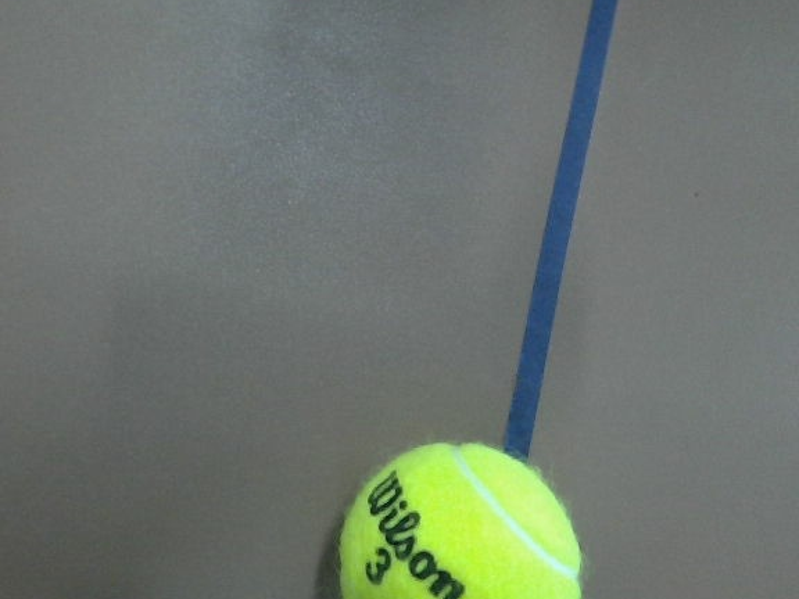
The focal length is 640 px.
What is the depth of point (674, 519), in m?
0.23
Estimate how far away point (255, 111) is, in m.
0.22
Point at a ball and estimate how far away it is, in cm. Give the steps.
Pixel: (461, 549)
Edge pixels: (340, 548), (579, 548)
Apparent size = 579 − 340 = 239 px
Actual size ≈ 6.3 cm
Distance = focal length × actual size / apparent size = 640 × 6.3 / 239 = 16.9 cm
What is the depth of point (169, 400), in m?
0.21
